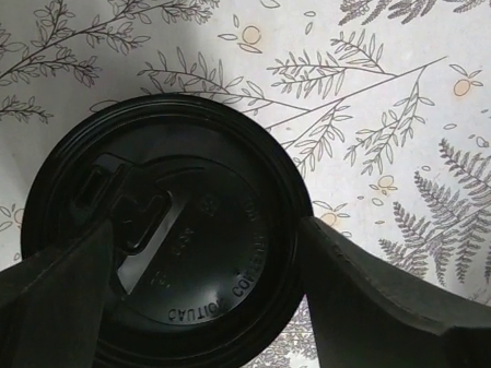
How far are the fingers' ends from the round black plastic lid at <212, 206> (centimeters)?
The round black plastic lid at <212, 206> is located 0.5 cm from the end effector's fingertips.

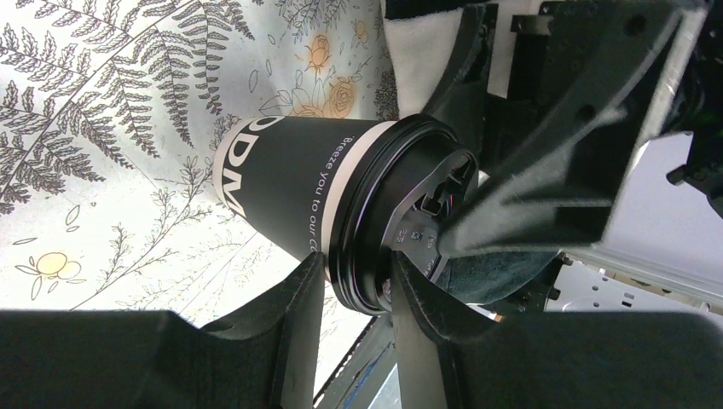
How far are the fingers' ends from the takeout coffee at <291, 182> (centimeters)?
The takeout coffee at <291, 182> is located 4.2 cm from the end effector's fingertips.

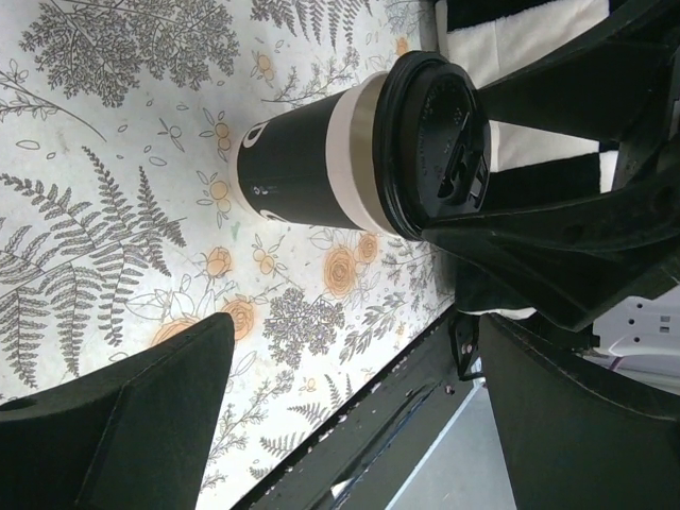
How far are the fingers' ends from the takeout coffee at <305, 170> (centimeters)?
The takeout coffee at <305, 170> is located 11.2 cm from the end effector's fingertips.

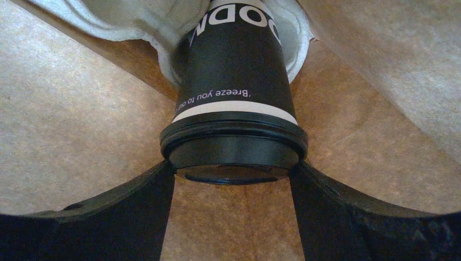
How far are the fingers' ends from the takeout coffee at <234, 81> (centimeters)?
The takeout coffee at <234, 81> is located 5.2 cm from the end effector's fingertips.

